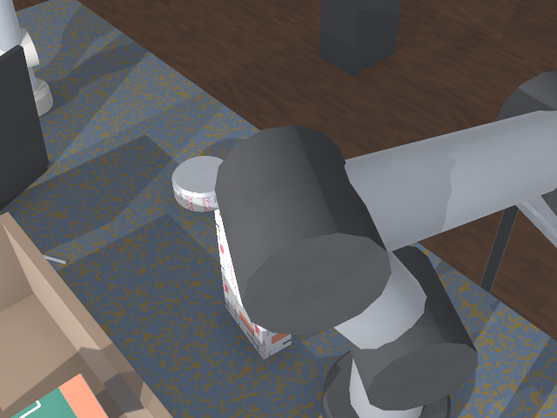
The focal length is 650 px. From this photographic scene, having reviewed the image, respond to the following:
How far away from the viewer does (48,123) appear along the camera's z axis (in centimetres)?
104.6

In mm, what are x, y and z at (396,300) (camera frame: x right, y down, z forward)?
(90, 69, 494)

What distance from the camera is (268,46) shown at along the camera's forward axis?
8.201 ft

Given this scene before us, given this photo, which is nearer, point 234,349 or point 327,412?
point 327,412

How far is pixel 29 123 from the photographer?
0.883 metres

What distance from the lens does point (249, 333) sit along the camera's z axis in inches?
29.12

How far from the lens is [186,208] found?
89.9cm

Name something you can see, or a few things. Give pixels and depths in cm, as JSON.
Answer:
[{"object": "can", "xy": [197, 183], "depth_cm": 89.0}]

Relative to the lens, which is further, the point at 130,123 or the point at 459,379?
the point at 130,123

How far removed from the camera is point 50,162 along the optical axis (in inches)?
38.52

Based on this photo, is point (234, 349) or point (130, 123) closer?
point (234, 349)

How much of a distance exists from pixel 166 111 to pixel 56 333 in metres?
0.431

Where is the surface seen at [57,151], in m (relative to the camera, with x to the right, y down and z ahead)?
(-0.329, -0.085, 0.995)

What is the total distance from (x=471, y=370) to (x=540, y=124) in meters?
0.222

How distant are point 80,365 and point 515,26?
2383 mm

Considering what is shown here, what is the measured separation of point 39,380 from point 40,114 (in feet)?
1.594

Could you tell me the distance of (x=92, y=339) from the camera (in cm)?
61.4

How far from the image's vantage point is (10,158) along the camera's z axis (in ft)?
2.884
